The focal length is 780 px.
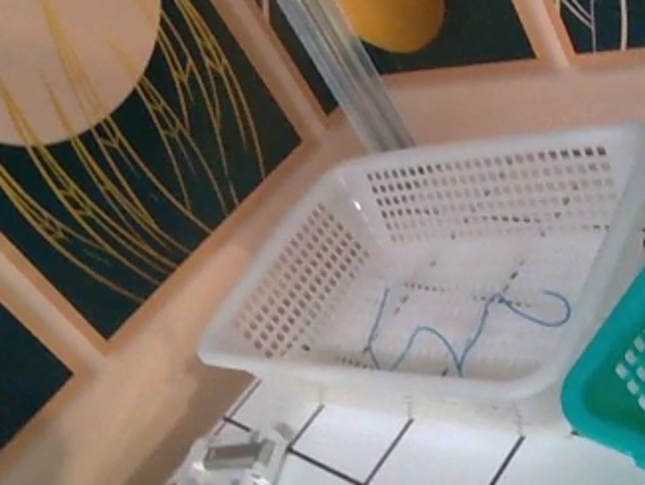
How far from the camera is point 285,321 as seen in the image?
2.442 ft

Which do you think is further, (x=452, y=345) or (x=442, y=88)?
(x=442, y=88)

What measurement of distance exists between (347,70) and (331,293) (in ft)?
0.879

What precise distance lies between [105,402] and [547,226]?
452 millimetres

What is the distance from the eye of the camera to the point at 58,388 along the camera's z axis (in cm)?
73.6

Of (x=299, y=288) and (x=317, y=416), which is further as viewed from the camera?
(x=299, y=288)

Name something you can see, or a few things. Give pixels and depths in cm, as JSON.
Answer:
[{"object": "white basket", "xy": [301, 278], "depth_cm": 76.1}]

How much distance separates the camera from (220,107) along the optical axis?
2.683 feet

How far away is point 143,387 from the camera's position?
790 mm

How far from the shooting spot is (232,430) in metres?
0.732

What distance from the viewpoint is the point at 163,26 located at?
771 millimetres

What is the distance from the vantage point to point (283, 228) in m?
0.757

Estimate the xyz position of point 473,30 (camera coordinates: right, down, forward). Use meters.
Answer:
(0.146, -0.204, 0.756)

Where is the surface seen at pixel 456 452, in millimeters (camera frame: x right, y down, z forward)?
(100, 157, 577)

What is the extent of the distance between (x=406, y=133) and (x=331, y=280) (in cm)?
24.8

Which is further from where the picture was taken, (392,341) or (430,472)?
(392,341)

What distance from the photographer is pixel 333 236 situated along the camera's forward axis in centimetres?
78.6

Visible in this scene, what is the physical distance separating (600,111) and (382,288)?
26.4 cm
